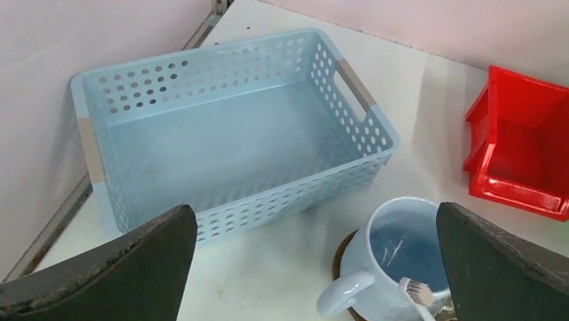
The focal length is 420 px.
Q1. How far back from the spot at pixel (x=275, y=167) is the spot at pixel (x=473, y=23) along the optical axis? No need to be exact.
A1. The spot at pixel (x=473, y=23) is 11 centimeters farther back.

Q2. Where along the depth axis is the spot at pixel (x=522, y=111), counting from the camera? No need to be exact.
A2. About 56 centimeters from the camera.

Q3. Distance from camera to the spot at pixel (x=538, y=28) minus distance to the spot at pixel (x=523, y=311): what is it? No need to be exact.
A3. Estimated 50 centimeters.

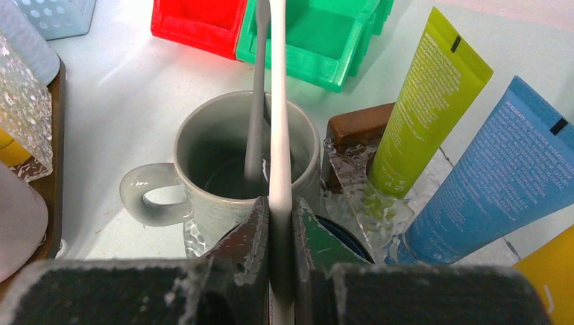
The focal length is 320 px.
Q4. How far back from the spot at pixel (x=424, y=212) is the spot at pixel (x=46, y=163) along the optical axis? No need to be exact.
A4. The spot at pixel (x=46, y=163) is 8 centimeters farther back.

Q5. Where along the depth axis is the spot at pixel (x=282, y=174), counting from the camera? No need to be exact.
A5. About 13 centimeters from the camera.

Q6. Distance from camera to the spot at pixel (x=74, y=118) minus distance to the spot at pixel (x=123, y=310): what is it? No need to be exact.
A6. Estimated 30 centimeters.

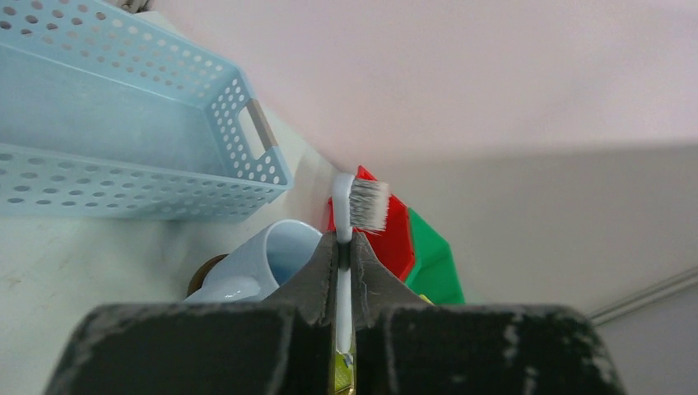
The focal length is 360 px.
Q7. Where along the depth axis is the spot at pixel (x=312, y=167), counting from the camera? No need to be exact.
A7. About 64 centimeters from the camera.

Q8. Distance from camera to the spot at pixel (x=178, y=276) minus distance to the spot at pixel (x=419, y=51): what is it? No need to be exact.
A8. Estimated -27 centimeters.

